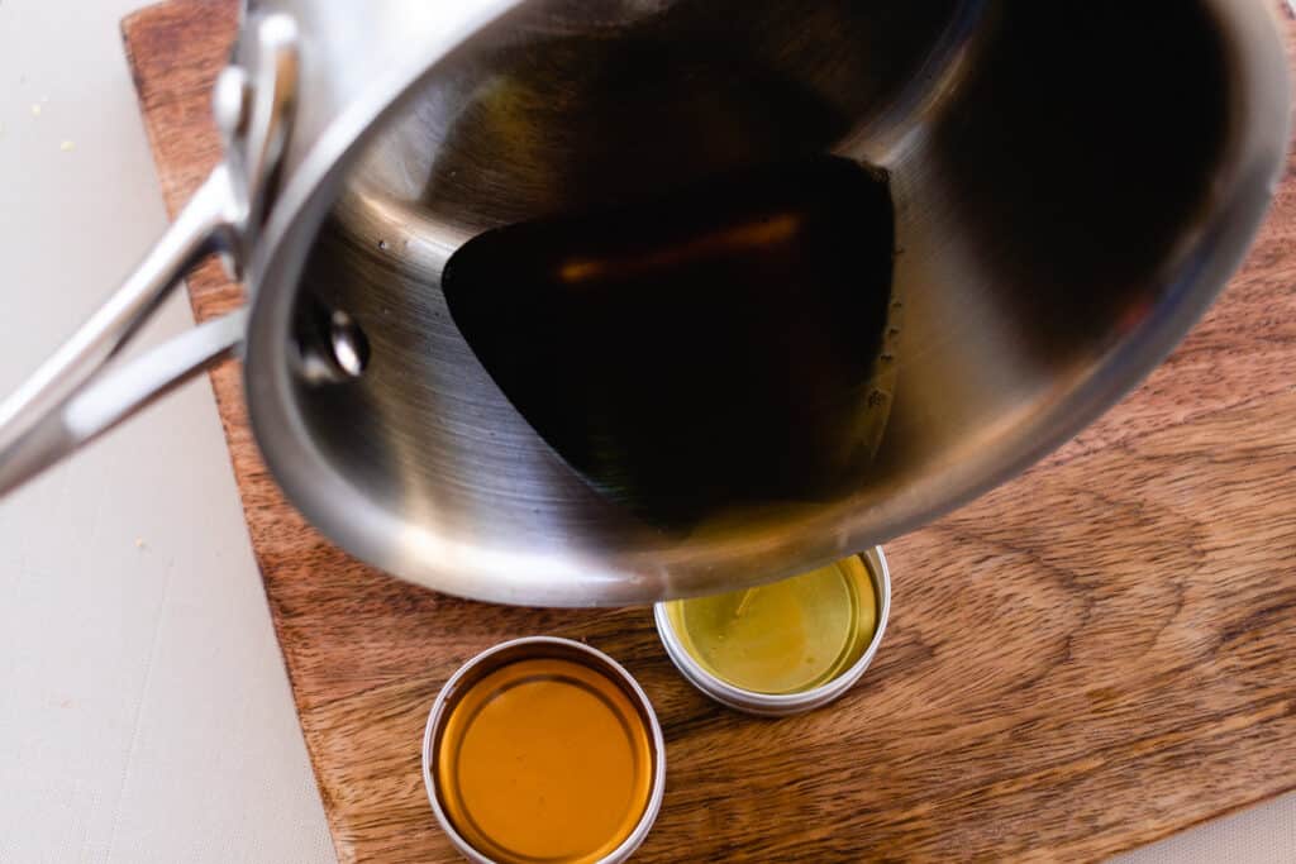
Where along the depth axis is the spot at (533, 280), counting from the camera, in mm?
Approx. 371 millimeters
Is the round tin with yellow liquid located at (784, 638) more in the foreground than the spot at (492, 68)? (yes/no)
No
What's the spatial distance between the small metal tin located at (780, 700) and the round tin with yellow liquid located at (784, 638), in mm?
Approx. 22 millimeters
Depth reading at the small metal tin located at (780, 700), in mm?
Approx. 381 millimeters
